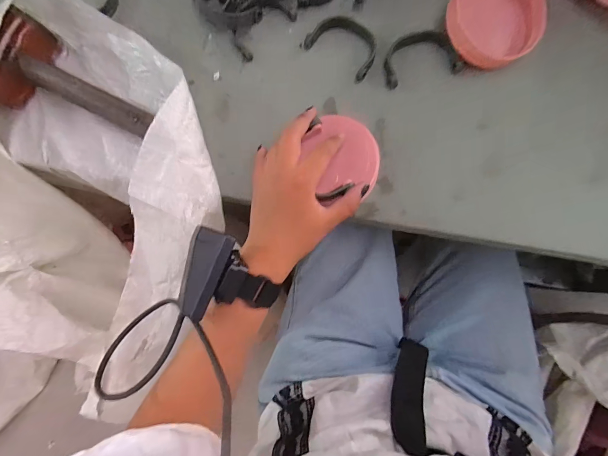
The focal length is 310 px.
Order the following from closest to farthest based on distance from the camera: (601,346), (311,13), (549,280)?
(311,13) → (601,346) → (549,280)

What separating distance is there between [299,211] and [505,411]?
322mm

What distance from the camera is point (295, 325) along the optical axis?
38.3 cm

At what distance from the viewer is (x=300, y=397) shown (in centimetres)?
35.4

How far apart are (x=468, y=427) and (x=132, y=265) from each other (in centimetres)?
39.1

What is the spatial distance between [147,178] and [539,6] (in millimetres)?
429

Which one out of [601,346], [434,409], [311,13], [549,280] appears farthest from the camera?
[549,280]

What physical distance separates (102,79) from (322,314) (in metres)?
0.388

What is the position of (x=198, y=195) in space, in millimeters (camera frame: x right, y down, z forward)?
(-109, -33, 318)

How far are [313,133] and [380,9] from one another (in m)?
0.174

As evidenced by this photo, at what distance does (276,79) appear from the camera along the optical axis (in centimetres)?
35.0

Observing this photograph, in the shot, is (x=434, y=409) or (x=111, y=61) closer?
(x=434, y=409)

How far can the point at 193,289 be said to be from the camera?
238mm

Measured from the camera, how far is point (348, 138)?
0.310 metres

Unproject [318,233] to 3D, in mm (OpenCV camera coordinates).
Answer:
(14, 5, 280)

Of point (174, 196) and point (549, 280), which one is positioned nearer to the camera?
point (174, 196)

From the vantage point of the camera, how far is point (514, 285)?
1.437 feet

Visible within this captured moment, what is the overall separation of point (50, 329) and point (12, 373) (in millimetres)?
875

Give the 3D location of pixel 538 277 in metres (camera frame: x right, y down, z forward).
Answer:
(0.573, 0.121, 0.754)

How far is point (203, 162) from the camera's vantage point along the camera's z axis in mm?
320

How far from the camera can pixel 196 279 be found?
0.240 meters

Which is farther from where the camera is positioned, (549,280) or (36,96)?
(549,280)

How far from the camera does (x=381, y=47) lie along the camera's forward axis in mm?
335
